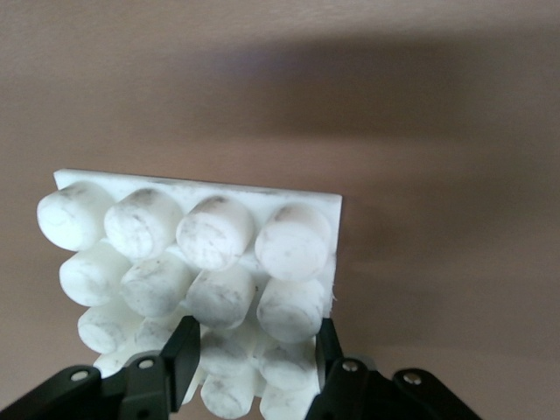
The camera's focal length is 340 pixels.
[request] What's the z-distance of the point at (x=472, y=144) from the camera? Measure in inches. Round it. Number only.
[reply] 4
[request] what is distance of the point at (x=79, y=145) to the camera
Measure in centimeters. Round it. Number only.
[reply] 15
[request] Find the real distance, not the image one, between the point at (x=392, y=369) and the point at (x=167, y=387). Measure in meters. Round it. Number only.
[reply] 0.11
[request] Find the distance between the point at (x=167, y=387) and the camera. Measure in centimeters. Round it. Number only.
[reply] 11
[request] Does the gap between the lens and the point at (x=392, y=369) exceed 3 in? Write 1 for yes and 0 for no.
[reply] 1
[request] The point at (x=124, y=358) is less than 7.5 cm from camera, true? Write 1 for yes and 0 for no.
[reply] 0
